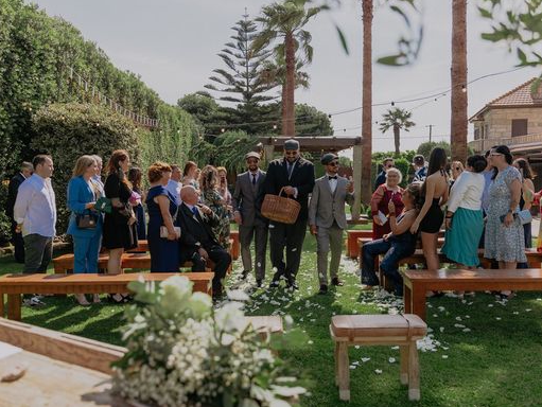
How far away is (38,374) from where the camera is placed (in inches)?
98.1

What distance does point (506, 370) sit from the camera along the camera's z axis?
4734 mm

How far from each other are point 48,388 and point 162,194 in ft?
14.3

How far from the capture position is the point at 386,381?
4453mm

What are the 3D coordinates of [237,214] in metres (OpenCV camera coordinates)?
(-0.55, 0.18, 8.60)

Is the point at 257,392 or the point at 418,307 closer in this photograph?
the point at 257,392

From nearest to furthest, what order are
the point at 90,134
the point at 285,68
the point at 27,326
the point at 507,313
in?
the point at 27,326, the point at 507,313, the point at 90,134, the point at 285,68

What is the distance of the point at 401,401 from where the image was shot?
407 cm

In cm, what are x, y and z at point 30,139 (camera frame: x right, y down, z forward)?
(-542, -145, 1199)

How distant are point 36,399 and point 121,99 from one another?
60.9 feet

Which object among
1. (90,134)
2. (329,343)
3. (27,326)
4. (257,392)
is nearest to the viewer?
(257,392)

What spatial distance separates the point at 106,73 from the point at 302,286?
1256 centimetres

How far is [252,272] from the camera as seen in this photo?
9859 millimetres

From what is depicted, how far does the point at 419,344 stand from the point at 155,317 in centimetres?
398

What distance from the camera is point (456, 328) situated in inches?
240

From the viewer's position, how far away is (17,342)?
9.68 ft

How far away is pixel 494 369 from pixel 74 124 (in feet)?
31.7

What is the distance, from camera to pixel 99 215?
23.2 feet

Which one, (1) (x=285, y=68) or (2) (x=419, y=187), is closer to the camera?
(2) (x=419, y=187)

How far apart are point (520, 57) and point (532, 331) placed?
4.59 m

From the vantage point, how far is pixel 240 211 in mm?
8624

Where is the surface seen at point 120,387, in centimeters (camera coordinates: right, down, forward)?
(-60, 74, 214)

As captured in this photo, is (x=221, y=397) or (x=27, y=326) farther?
(x=27, y=326)
